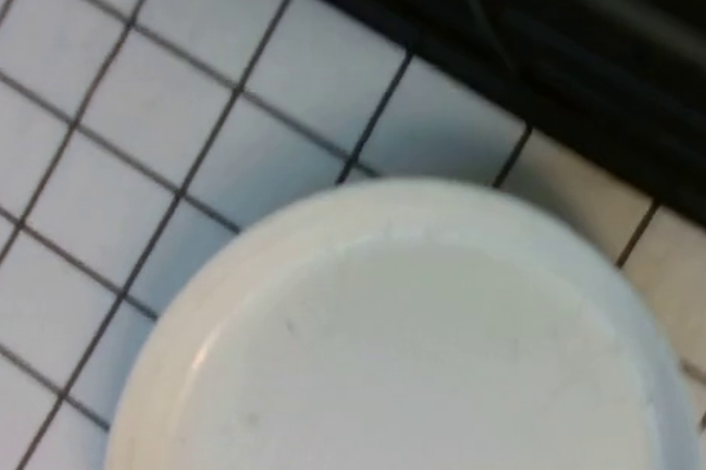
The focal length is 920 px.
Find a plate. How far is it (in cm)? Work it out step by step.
Position in the image: (405, 427)
Edges: (114, 417), (692, 417)
Size in the image = 692 - 114 = 578 px
Real size ≈ 19.8 cm
Distance = focal length × real size / size in the image = 920 × 19.8 / 578 = 31.5 cm
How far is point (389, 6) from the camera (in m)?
0.329
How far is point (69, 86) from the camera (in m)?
0.362
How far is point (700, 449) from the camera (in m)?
0.291
